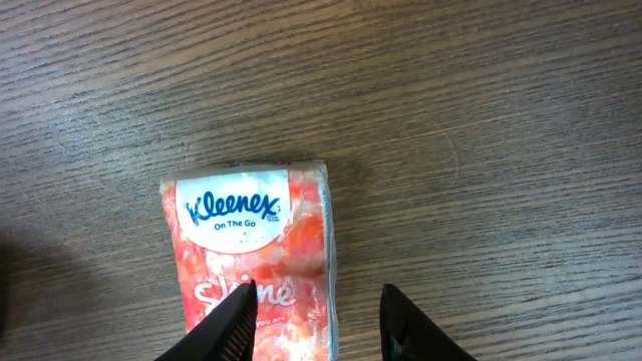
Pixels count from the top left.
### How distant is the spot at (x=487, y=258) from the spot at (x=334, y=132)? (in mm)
Somewhere around 79 mm.

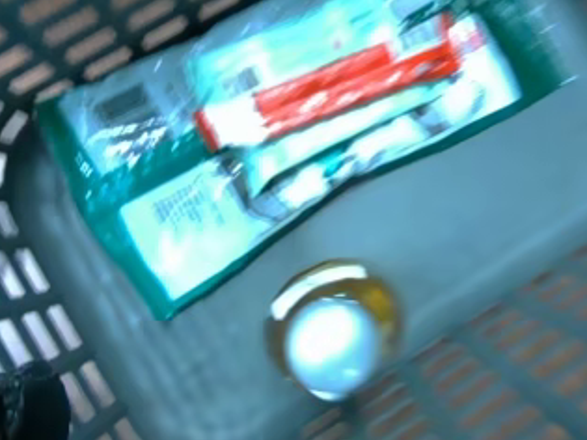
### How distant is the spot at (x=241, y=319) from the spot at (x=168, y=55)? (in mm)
Somewhere around 156 mm.

